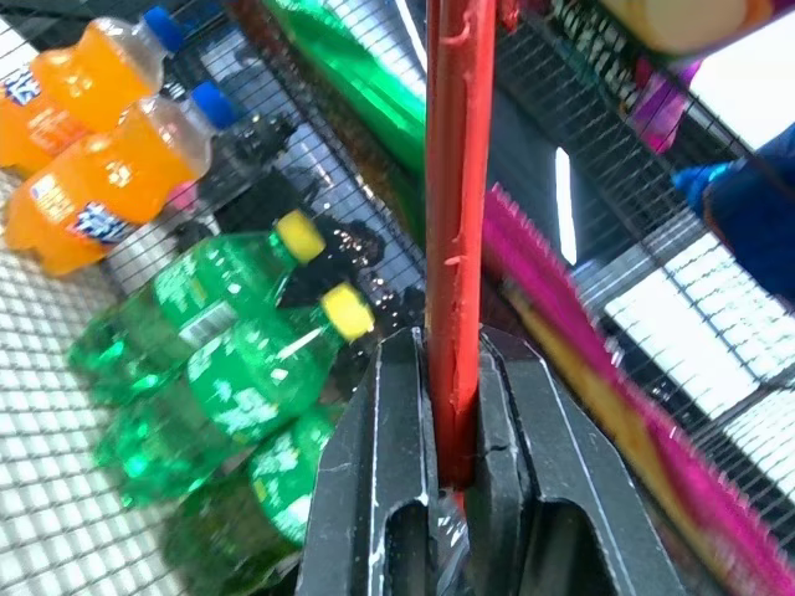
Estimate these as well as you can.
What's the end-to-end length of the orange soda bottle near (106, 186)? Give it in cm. 14.8 centimetres.
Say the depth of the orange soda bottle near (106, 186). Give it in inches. 11.3 inches.
